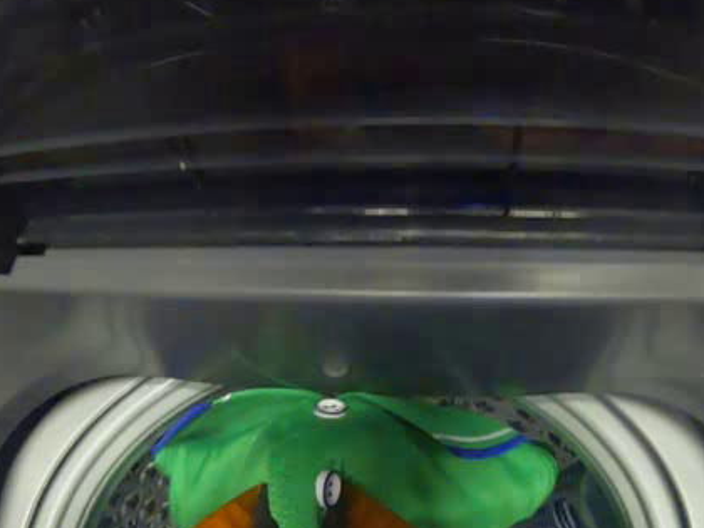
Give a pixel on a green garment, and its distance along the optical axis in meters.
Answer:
[384,456], 0.146 meters

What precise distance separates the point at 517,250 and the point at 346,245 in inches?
1.57

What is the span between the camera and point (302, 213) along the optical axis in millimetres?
129

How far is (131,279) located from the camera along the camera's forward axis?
12.3 centimetres

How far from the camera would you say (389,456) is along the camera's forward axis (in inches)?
5.76

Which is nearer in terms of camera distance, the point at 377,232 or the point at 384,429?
the point at 377,232

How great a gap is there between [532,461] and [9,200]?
0.175 metres

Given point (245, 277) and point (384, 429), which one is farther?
point (384, 429)

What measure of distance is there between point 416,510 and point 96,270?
115mm

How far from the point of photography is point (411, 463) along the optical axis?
0.147 m

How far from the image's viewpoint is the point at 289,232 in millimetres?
127

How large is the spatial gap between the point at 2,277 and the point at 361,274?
0.316 ft

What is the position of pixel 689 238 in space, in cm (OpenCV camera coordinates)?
(8.7, -0.7, 11.8)

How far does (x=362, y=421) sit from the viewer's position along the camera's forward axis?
0.154 metres

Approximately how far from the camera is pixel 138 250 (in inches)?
5.04

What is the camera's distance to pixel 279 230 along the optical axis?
0.127m

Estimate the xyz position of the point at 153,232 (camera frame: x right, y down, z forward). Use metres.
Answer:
(-0.049, -0.009, 0.129)
